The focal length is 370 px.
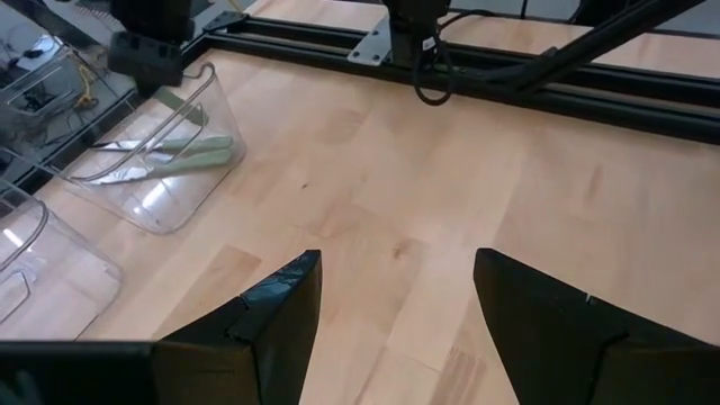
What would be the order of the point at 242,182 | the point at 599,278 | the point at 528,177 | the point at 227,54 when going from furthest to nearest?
the point at 227,54 > the point at 242,182 > the point at 528,177 > the point at 599,278

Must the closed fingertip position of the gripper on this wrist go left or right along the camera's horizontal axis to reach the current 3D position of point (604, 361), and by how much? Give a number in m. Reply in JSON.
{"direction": "right", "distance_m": 0.028}

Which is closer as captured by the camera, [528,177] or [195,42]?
[528,177]

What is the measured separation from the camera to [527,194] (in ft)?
1.152

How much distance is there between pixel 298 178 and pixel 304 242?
0.285 ft

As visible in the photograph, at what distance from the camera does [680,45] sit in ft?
1.449

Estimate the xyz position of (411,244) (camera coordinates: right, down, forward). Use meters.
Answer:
(0.044, 0.035, 0.338)

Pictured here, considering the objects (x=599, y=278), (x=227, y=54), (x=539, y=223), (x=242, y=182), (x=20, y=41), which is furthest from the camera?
(x=20, y=41)

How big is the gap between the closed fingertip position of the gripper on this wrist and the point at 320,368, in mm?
210

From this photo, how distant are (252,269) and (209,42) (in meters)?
0.462

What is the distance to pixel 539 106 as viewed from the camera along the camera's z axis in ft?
1.353

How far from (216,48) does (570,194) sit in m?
0.588

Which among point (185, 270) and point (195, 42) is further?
point (195, 42)

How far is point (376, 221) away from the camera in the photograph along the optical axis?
359 mm

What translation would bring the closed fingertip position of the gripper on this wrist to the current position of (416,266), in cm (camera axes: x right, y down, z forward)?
(3.8, 3.4, 21.5)

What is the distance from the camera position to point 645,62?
432 mm

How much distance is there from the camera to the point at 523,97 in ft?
1.363

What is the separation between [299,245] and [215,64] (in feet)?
1.323

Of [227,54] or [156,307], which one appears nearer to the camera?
[156,307]

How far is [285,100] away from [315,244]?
24.3 centimetres

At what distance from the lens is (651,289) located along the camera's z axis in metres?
0.280

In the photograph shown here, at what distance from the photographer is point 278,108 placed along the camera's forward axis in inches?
19.42

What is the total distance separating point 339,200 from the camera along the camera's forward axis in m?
0.383

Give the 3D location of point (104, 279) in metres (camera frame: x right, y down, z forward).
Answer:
(-0.264, 0.075, 0.368)

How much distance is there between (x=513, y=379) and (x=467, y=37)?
1.759 ft

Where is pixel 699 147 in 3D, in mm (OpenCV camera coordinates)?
(328, -57, 352)

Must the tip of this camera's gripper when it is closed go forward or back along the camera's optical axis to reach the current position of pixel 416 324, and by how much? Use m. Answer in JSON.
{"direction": "forward", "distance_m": 0.184}
